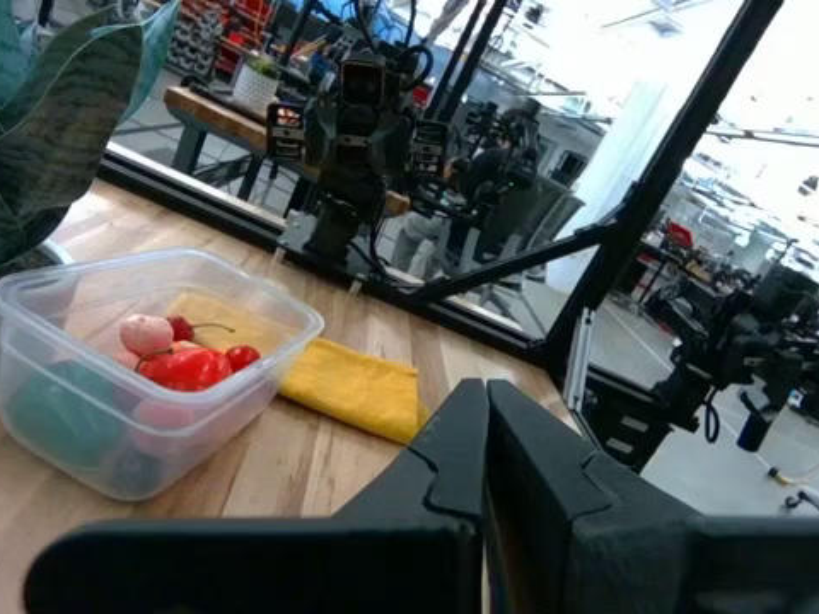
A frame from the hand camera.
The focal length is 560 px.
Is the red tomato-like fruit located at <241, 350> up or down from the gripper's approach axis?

Go down.

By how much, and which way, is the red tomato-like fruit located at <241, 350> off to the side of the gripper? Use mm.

Looks like 156mm to the left.

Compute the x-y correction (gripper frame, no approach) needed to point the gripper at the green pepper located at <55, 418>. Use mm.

Shift 203mm to the left and 87mm down.

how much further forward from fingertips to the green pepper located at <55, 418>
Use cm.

The green pepper located at <55, 418> is 14.0cm ahead.

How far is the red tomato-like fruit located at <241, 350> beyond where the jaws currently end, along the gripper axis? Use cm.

Roughly 26.6cm ahead of the tips.

